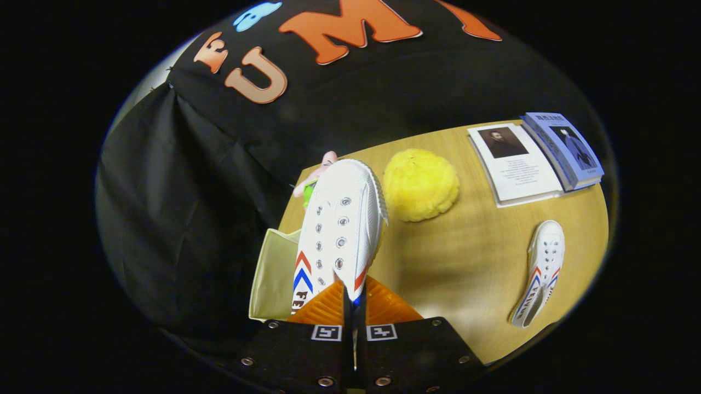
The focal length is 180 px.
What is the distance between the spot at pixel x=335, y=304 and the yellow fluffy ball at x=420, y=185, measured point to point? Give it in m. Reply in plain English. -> A string stretched from the spot at pixel x=335, y=304 to the yellow fluffy ball at x=420, y=185 would measure 0.291 m.
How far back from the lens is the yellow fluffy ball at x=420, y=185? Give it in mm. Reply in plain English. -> The yellow fluffy ball at x=420, y=185 lies at roughly 326 mm from the camera.
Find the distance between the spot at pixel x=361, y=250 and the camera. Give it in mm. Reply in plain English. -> From where the picture was taken, the spot at pixel x=361, y=250 is about 119 mm away.
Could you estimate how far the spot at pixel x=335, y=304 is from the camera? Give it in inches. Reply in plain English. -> The spot at pixel x=335, y=304 appears at a camera distance of 3.7 in.
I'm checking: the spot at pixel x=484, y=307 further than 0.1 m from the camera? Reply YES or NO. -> YES
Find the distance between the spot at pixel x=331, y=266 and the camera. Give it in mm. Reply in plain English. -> In camera coordinates, the spot at pixel x=331, y=266 has a depth of 126 mm.
